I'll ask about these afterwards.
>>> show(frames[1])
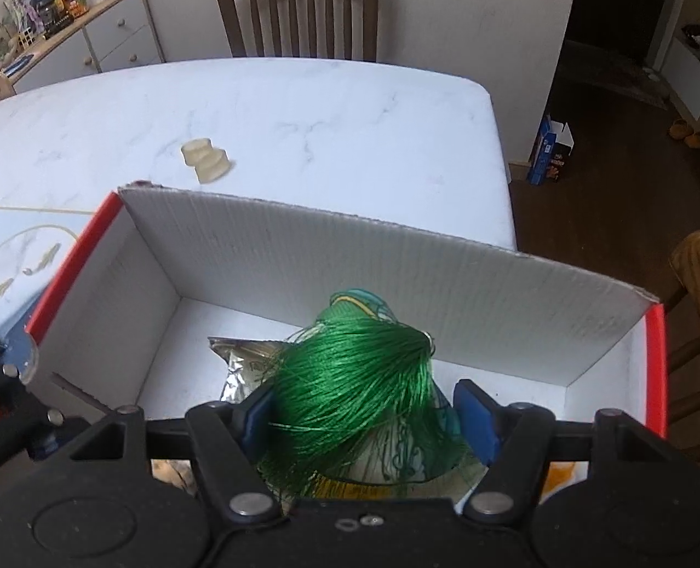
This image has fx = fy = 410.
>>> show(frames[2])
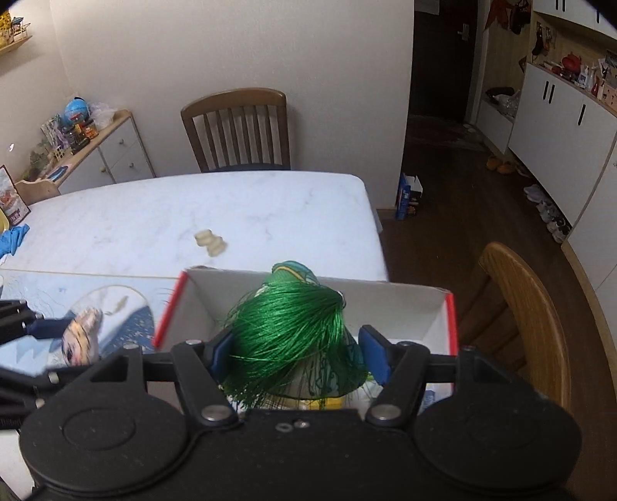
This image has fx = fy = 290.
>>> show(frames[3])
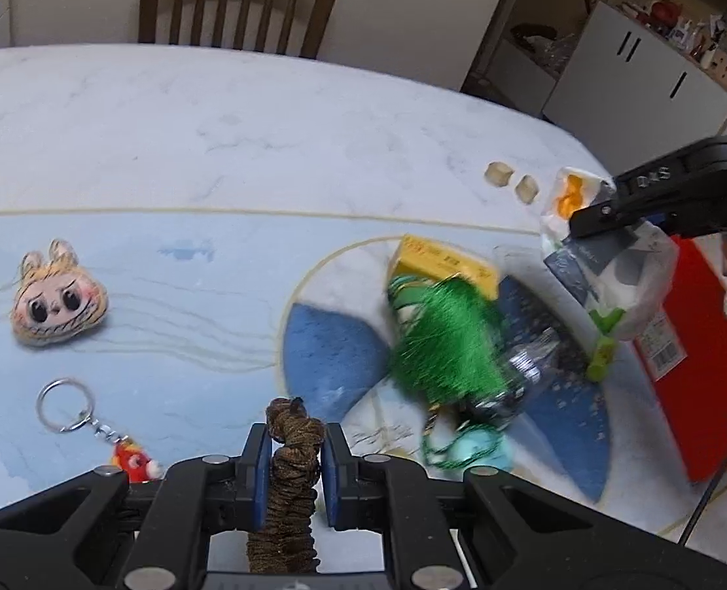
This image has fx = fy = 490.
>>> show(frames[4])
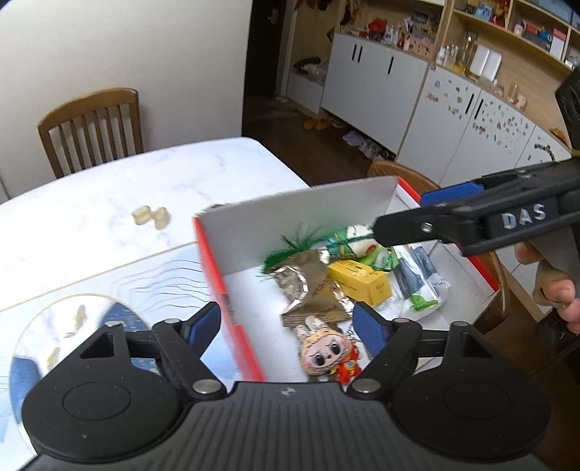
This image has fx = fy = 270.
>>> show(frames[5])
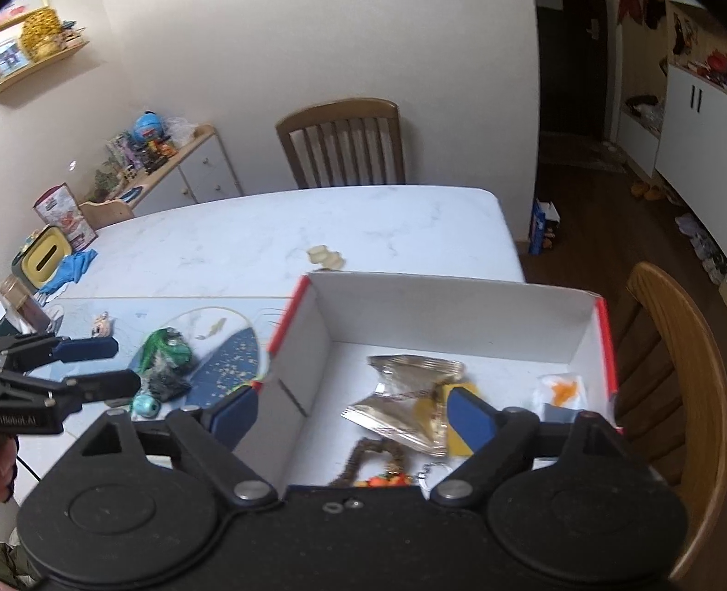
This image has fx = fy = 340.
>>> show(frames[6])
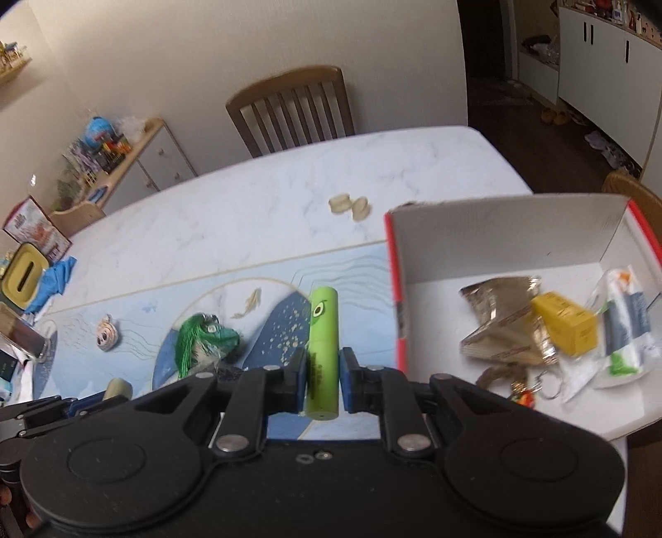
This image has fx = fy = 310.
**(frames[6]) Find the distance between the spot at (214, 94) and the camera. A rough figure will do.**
About 1.02 metres.

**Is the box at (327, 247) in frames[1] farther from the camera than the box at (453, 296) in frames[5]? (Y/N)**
N.

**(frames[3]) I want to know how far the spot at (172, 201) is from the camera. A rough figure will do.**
About 0.32 metres.

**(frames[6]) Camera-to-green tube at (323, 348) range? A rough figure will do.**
About 0.13 metres.

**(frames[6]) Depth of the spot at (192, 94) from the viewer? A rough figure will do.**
About 1.00 metres.

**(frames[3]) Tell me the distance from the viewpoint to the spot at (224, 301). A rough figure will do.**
About 0.28 metres.

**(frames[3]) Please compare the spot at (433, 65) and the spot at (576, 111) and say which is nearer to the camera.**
The spot at (433, 65).

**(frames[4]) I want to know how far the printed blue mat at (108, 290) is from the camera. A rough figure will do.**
About 0.29 metres.

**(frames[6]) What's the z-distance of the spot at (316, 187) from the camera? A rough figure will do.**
About 0.49 metres.

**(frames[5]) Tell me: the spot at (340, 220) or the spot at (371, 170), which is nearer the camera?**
The spot at (340, 220).

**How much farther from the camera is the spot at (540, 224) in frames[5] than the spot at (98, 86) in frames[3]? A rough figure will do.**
0.95 metres.

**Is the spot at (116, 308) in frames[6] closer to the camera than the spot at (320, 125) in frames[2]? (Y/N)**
Y.

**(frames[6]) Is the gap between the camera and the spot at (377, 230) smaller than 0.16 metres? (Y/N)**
N.

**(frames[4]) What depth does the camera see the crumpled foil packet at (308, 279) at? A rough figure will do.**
About 0.29 metres.

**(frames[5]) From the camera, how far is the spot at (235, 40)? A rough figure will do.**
About 0.95 metres.

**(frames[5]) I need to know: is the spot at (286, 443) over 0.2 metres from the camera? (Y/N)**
Y.

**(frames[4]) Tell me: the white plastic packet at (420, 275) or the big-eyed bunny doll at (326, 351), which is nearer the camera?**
The big-eyed bunny doll.

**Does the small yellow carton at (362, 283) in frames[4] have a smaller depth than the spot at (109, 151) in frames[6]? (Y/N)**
Y.

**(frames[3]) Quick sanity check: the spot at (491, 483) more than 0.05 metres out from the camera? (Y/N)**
Y.

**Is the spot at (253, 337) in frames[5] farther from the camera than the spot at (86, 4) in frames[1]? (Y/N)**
N.

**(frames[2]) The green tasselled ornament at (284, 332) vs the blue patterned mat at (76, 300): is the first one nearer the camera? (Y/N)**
Y.

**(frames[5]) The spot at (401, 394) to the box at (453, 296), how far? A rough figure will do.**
About 0.10 metres.

